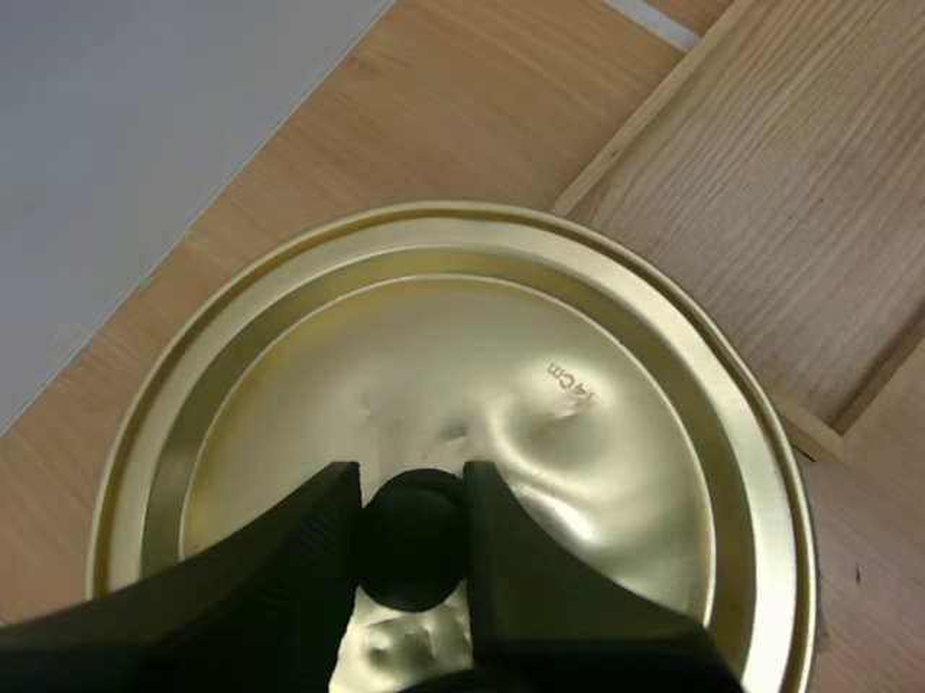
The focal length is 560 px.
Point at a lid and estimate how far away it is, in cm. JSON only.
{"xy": [441, 335], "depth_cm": 14.4}
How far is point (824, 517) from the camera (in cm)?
24.0
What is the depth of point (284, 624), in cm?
8.1
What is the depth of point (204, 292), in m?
0.288
